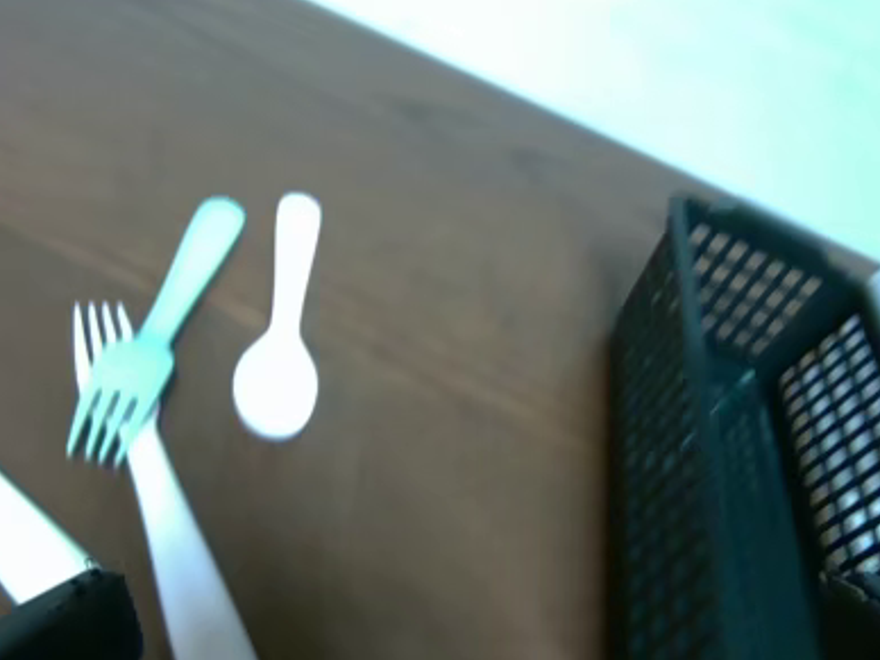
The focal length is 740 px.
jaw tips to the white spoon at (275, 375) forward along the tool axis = 7.7 inches
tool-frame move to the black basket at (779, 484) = right: 6.4 inches; down: 6.3 inches; forward: 9.7 inches
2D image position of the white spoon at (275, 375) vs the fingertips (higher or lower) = higher
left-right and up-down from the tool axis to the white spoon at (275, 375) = left: 3.1 inches; down: 2.7 inches
